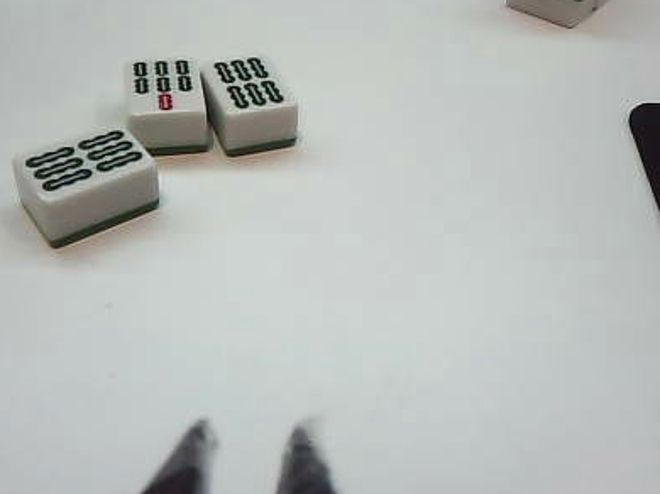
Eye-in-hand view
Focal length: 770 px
Operator: Tell me the sideways offset of the mahjong tile at pixel x=83, y=185 relative to the end effector. [cm] Round it. Answer in a sentence.
Robot: That's 8cm left.
Operator: Distance the end effector must still advance to draw even with the mahjong tile at pixel x=83, y=185? [cm] Round it. Tell me briefly.
Robot: Approximately 17cm.
